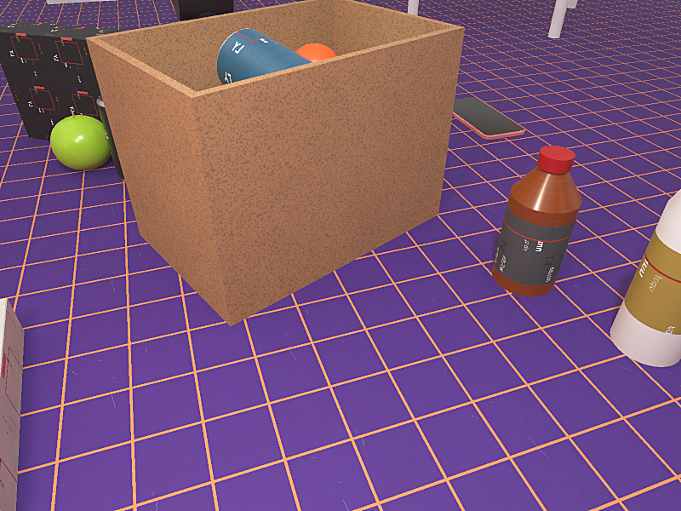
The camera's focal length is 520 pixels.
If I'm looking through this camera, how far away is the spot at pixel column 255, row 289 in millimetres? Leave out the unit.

489

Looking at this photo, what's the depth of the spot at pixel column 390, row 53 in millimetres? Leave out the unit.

463

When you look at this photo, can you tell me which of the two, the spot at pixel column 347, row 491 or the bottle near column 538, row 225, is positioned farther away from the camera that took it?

bottle near column 538, row 225

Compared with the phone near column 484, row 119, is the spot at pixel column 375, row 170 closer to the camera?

Yes

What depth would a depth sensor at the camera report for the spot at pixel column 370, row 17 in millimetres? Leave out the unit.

592

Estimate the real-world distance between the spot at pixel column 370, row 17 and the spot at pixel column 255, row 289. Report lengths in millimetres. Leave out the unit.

341

